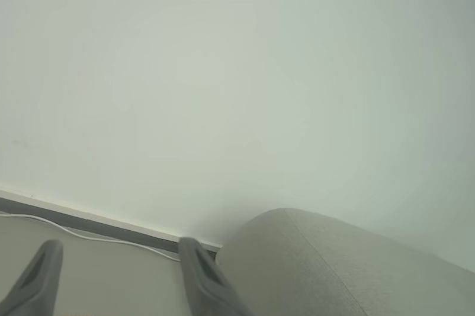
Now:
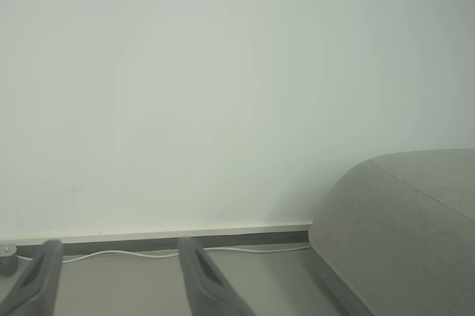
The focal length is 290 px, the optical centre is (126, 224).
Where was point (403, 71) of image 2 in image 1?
[331, 147]
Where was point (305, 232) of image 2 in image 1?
[214, 253]
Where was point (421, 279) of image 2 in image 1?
[289, 314]
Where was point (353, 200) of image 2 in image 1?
[260, 237]
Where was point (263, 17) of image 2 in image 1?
[245, 54]
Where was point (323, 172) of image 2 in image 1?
[244, 207]
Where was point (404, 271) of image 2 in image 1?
[279, 305]
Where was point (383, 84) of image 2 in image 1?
[313, 151]
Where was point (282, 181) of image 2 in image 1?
[211, 203]
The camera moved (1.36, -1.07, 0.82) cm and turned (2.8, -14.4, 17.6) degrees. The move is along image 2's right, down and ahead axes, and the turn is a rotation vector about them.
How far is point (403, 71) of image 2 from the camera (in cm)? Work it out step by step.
In image 1: (331, 147)
Lens distortion: too large to triangulate
Estimated depth ≈ 59.5 cm
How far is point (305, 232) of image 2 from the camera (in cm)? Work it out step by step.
In image 1: (214, 253)
Lens distortion: small
With the camera's turn undone = (214, 253) rotated by (-2.8, 14.4, -17.6) degrees = (309, 228)
Disparity in x = 309 - 305 = 4 px, too small to triangulate
Estimated depth ≈ 85.8 cm
